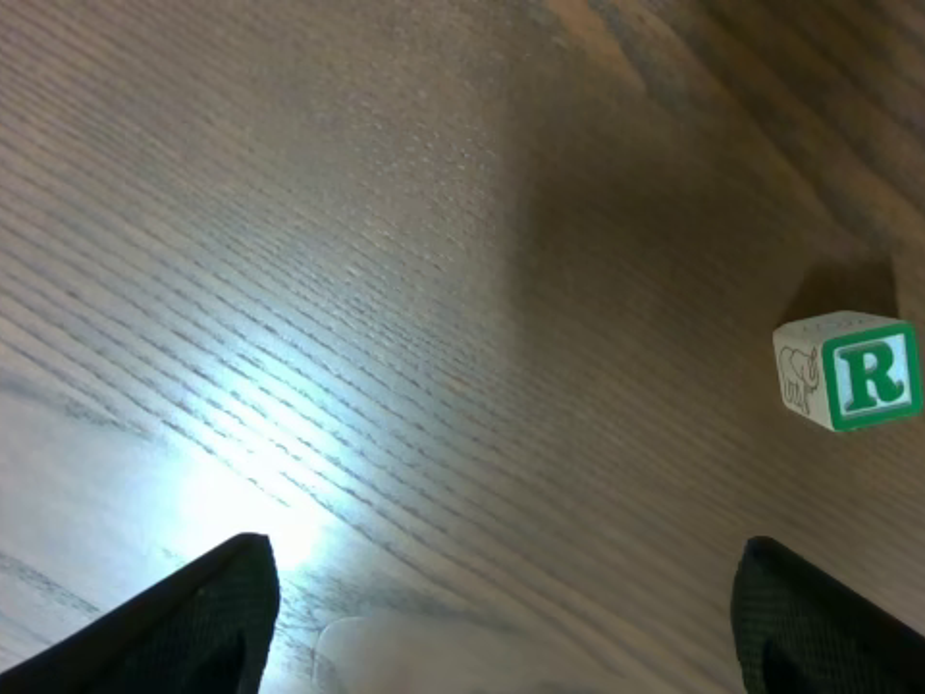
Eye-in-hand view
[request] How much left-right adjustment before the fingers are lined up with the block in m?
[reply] Right 0.105 metres
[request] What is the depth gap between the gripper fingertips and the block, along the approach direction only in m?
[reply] 0.096 metres
